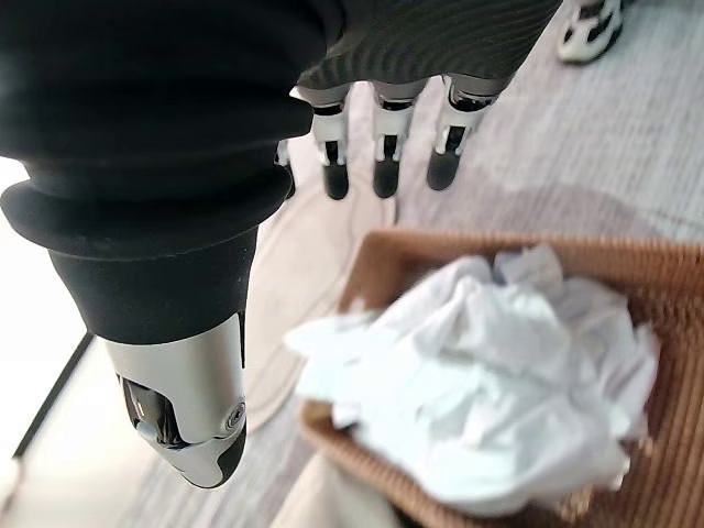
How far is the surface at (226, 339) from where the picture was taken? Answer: The camera is 0.066 meters from the surface at (226, 339).
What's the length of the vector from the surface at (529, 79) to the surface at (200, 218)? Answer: 0.858 meters
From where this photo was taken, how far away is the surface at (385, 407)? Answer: Approximately 0.377 meters.
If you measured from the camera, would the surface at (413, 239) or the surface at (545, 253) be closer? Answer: The surface at (545, 253) is nearer the lens.
